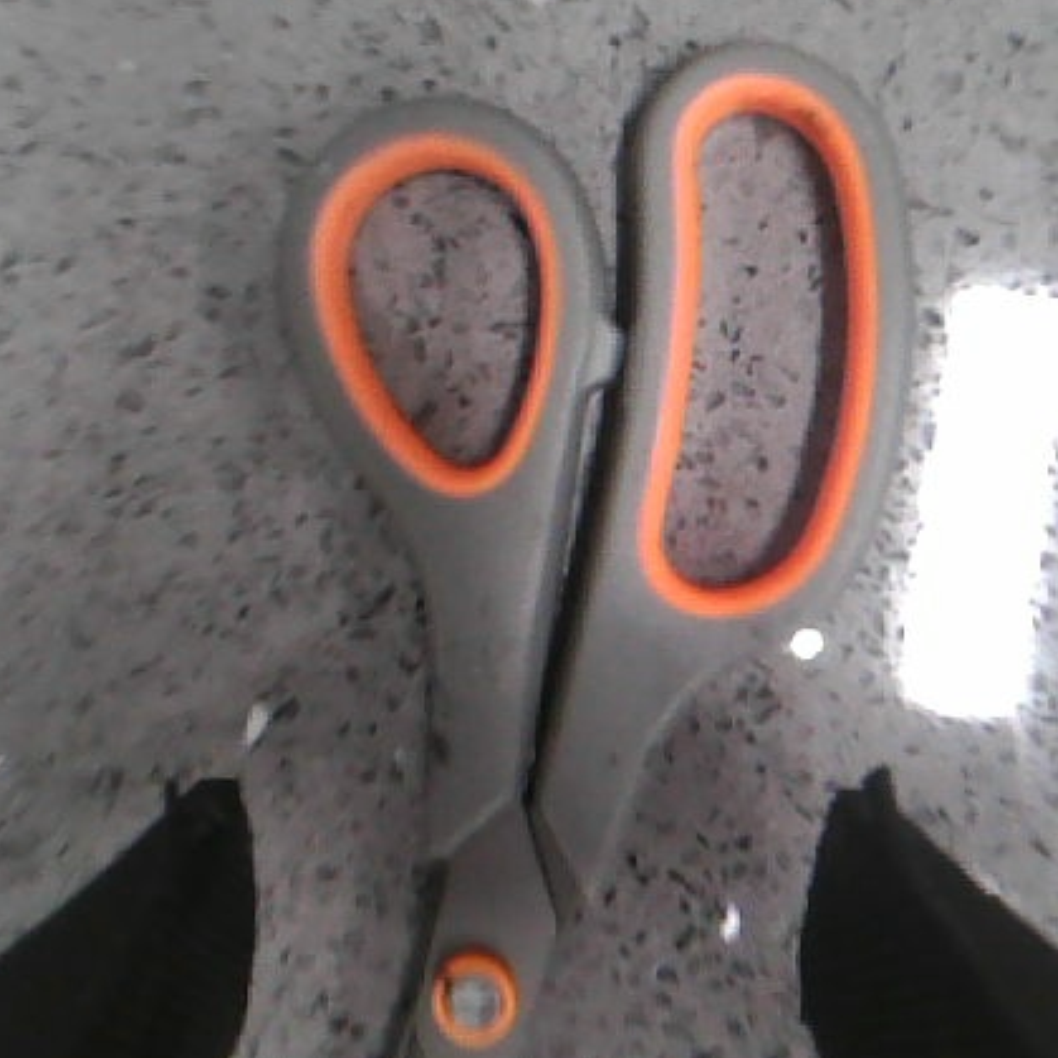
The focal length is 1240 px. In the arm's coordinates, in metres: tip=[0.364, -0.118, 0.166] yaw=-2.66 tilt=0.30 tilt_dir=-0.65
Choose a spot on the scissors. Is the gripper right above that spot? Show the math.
Scissors: at (544, 715)
Spot straight below the gripper: (566, 764)
Gap right in the picture ≈ -0.003 m
Gap up in the picture ≈ 0.006 m
Picture right, in the arm's axes = (cos(yaw), sin(yaw)) = (cos(-2.66), sin(-2.66)) = (-0.886, -0.463)
Picture up, in the arm's axes = (-sin(yaw), cos(yaw)) = (0.463, -0.886)
Move = gap right * picture right + gap up * picture up = -0.003 * (-0.886, -0.463) + 0.006 * (0.463, -0.886) = (0.005, -0.004) m
Goal = tip + move = (0.364, -0.118) + (0.005, -0.004) = (0.369, -0.122) m
Distance to move = sqrt(0.005^2 + (-0.004)^2) = 0.006 m
Lined up (within 0.02 m)? 0.006 < 0.02, so yes
